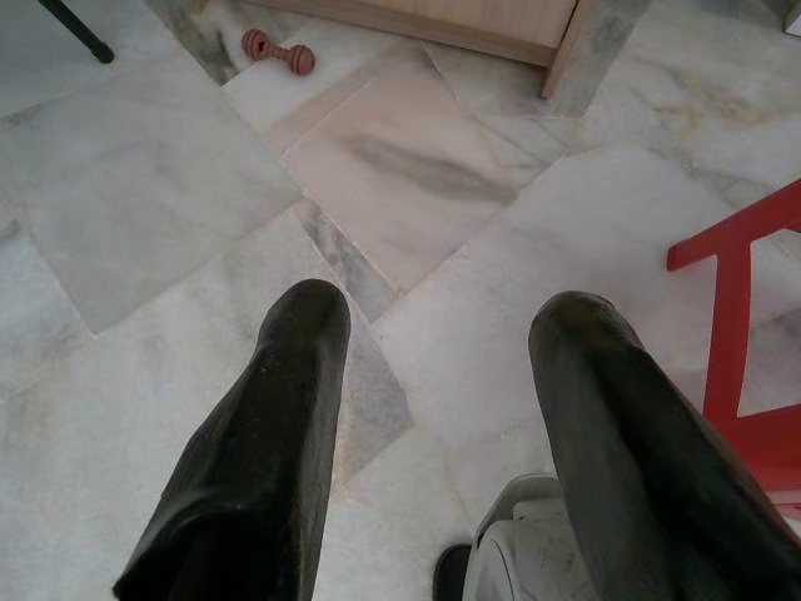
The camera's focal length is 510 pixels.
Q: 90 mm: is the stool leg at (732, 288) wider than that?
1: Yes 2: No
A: 2
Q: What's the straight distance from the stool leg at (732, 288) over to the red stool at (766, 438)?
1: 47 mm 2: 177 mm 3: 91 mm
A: 2
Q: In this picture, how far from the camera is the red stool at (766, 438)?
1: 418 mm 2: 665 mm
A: 1
